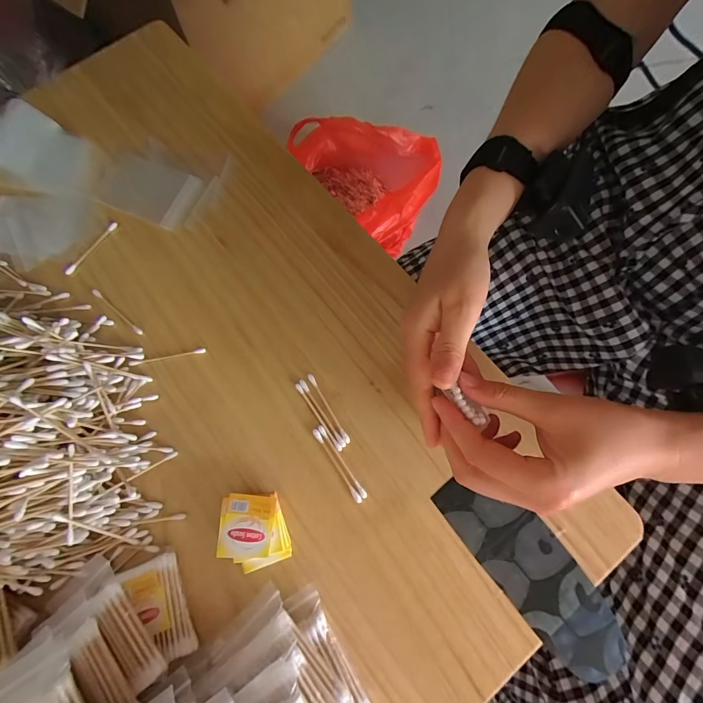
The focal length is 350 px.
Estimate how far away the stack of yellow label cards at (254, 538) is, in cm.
28.6
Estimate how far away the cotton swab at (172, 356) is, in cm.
33.6
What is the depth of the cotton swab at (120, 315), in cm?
34.8
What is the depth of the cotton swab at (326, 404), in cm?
32.0
